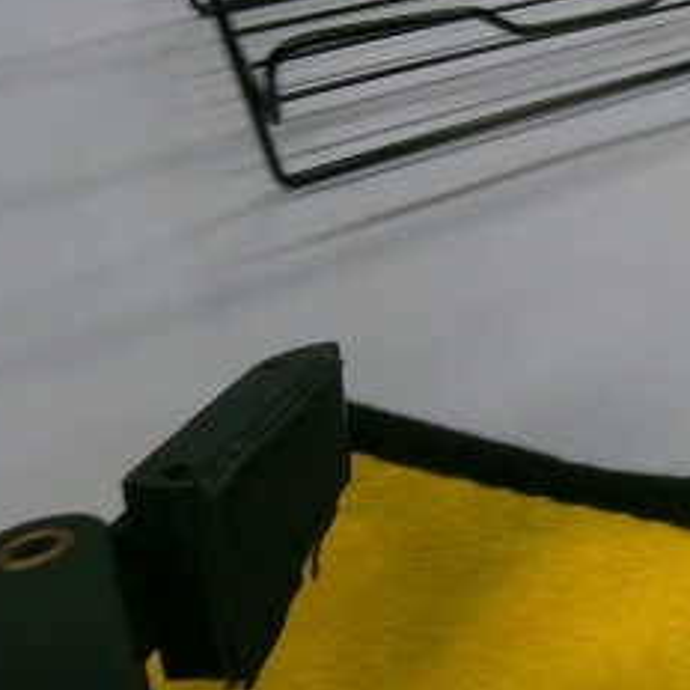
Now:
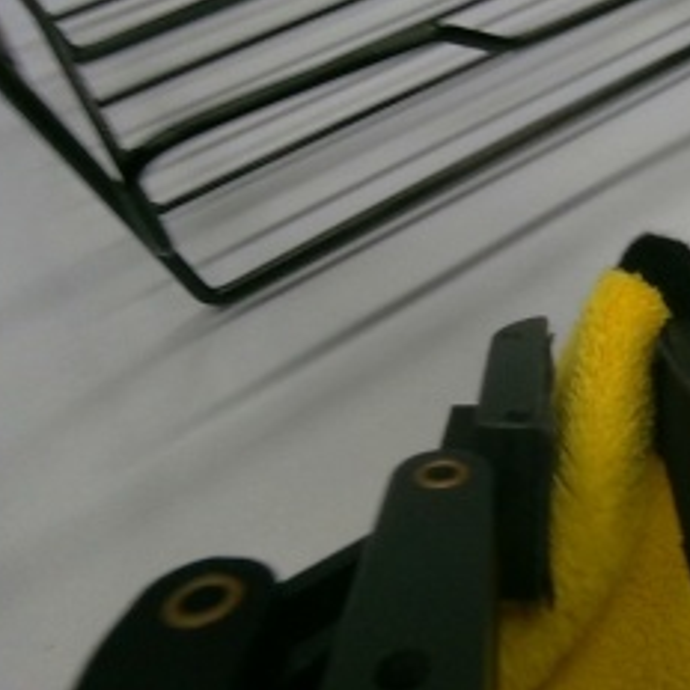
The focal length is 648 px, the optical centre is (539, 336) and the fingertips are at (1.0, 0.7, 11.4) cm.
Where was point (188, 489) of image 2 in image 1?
[249, 298]
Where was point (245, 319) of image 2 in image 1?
[305, 199]
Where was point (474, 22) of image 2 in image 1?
[504, 14]
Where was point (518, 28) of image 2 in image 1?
[530, 20]
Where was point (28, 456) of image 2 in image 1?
[137, 261]
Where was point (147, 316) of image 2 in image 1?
[237, 186]
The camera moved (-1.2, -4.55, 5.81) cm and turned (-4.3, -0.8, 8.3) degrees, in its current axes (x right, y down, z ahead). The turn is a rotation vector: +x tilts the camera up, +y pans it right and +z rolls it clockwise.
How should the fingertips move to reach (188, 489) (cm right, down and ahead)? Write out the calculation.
Match in image 1: (249, 298)
Lens distortion: small
With the camera's turn undone = (249, 298) rotated by (4.3, 0.8, -8.3) degrees = (252, 291)
Parallax in y = 291 − 489 = -198 px
Pixels from centre = 291 − 336 = -45 px
Depth = (focal length × move down − pixels from centre × move ahead) ÷ parallax = (648 × (-4.55) − (-45) × 5.81) ÷ (-198) = (-2948.4 − (-261.45)) ÷ (-198) = -2686.95 ÷ (-198) = 13.6 cm
Right of the camera = (x − centre x) × depth ÷ focal length = (188 − 539) × 13.6 ÷ 648 = -7.4 cm
Down from the camera = (y − centre y) × depth ÷ focal length = (489 − 336) × 13.6 ÷ 648 = 3.2 cm
From the fingertips = (right, down, depth) − fingertips = (-7.4, 3.2, 13.6) − (1.0, 0.7, 11.4) = (-8.4, 2.5, 2.2) cm
Between the fingers? no
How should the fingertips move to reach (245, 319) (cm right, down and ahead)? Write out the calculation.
Match in image 1: (305, 199)
Lens distortion: small
With the camera's turn undone = (305, 199) rotated by (4.3, 0.8, -8.3) degrees = (290, 184)
Parallax in y = 184 − 319 = -135 px
Pixels from centre = 184 − 336 = -152 px
Depth = (focal length × move down − pixels from centre × move ahead) ÷ parallax = (648 × (-4.55) − (-152) × 5.81) ÷ (-135) = (-2948.4 − (-883.12)) ÷ (-135) = -2065.28 ÷ (-135) = 15.3 cm
Right of the camera = (x − centre x) × depth ÷ focal length = (245 − 539) × 15.3 ÷ 648 = -6.9 cm
Down from the camera = (y − centre y) × depth ÷ focal length = (319 − 336) × 15.3 ÷ 648 = -0.4 cm
From the fingertips = (right, down, depth) − fingertips = (-6.9, -0.4, 15.3) − (1.0, 0.7, 11.4) = (-7.9, -1.1, 3.9) cm
Between the fingers? no
